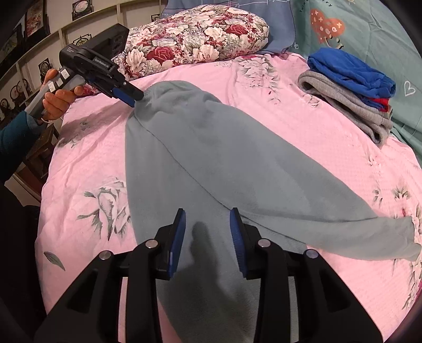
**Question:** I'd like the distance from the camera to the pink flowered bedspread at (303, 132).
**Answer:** 23.5 centimeters.

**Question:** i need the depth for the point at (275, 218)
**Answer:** 14.6 centimeters.

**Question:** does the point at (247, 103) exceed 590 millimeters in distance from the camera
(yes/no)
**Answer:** No.

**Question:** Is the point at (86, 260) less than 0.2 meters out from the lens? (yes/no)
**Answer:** Yes.

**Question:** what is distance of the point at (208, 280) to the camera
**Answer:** 11.3 centimeters.

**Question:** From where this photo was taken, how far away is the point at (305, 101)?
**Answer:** 28.9 centimeters.

